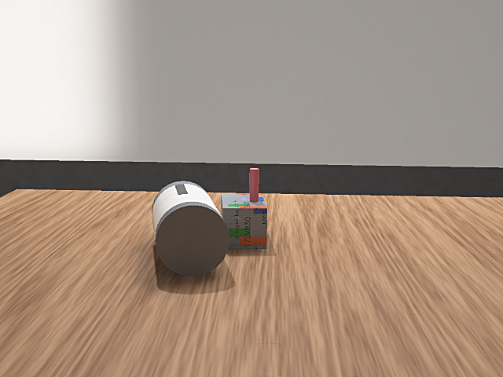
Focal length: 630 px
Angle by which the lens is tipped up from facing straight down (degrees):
79°
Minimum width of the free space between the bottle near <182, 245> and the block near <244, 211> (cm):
0.5 cm
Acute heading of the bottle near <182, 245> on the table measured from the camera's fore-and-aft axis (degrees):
11°
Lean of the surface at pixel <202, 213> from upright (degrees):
0°
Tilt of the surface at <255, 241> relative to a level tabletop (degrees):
90°
